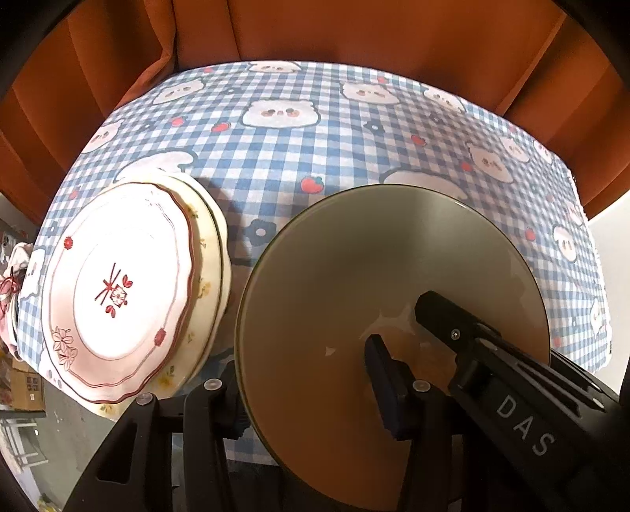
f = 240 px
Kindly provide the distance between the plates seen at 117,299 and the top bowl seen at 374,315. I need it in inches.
Best guess: 7.6in.
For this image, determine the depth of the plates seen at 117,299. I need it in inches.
Around 5.7in.
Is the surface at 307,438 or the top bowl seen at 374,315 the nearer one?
Closer: the surface at 307,438
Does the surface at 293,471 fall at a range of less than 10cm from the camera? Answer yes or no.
yes
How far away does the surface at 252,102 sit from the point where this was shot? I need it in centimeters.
Roughly 27.2cm.
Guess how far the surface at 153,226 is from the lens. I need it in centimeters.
Roughly 15.5cm.
